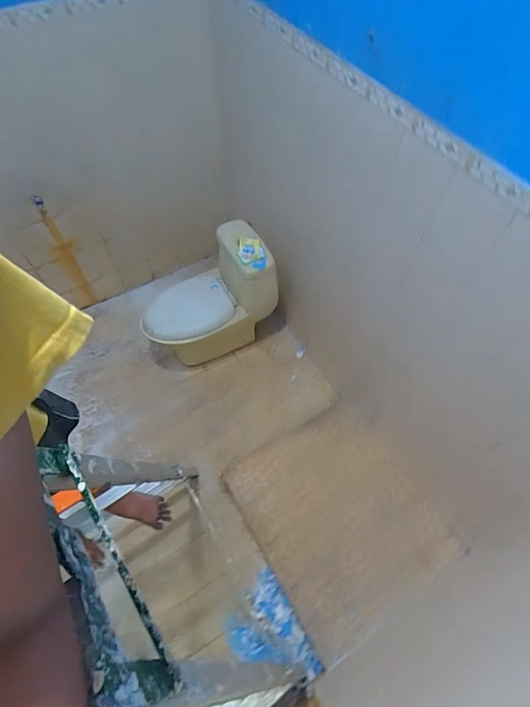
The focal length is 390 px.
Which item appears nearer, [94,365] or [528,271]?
[528,271]

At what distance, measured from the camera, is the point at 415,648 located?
5.052 ft

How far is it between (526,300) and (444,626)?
1296 mm

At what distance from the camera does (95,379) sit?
2.27 metres

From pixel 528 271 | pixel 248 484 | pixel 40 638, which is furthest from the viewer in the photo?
pixel 248 484

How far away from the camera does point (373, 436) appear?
6.461 feet

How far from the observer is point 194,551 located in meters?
1.92

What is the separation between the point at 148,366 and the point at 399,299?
1461 millimetres

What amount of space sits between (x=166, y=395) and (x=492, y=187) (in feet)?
6.13

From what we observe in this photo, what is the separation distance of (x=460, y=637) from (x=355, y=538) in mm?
521

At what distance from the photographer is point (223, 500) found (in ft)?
6.72

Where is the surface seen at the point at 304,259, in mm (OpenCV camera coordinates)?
(214, -505, 2094)

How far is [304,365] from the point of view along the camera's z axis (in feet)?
7.77

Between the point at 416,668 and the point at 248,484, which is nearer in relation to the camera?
the point at 416,668

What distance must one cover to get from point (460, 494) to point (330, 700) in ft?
3.16

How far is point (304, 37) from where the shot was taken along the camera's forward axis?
1.20m

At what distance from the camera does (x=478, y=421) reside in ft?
5.39

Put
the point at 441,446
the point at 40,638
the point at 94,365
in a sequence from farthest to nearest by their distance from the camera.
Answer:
the point at 94,365 → the point at 441,446 → the point at 40,638

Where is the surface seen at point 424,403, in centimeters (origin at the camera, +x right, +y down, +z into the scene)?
(75.1, 23.4, 183.2)

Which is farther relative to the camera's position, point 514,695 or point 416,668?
point 416,668

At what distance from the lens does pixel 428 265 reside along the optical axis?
5.187 feet

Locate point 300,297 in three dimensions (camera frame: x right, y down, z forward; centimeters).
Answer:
(20.8, -32.8, 227.6)

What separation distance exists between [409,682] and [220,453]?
1.27 metres
